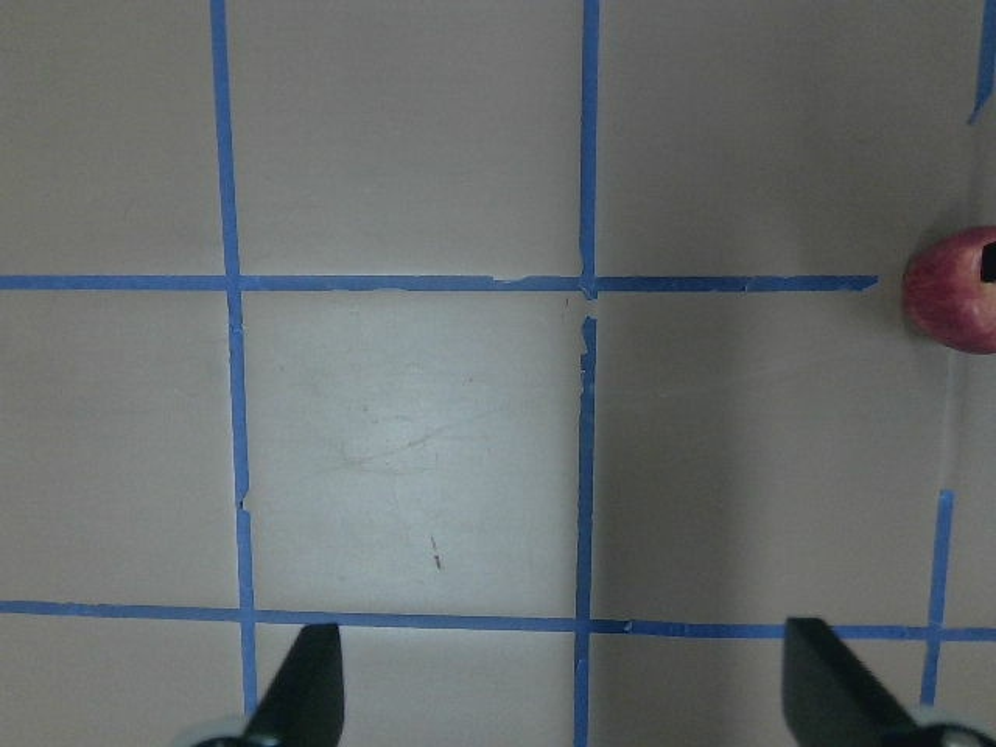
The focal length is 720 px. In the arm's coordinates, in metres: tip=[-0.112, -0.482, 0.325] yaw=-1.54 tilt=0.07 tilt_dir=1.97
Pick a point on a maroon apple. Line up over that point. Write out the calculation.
Maroon apple: at (950, 280)
Spot straight below the gripper: (550, 399)
Gap right in the picture ≈ 0.232 m
Gap up in the picture ≈ 0.077 m
Picture right, in the arm's axes = (cos(yaw), sin(yaw)) = (cos(-1.54), sin(-1.54)) = (0.031, -1.000)
Picture up, in the arm's axes = (-sin(yaw), cos(yaw)) = (1.000, 0.031)
Move = gap right · picture right + gap up · picture up = 0.232 · (0.031, -1.000) + 0.077 · (1.000, 0.031) = (0.084, -0.230) m
Target = tip + move = (-0.112, -0.482) + (0.084, -0.230) = (-0.028, -0.712) m
Distance to move = √(0.084² + (-0.230)²) = 0.245 m
Already lined up (within 0.02 m)? 0.245 ≥ 0.02, so no
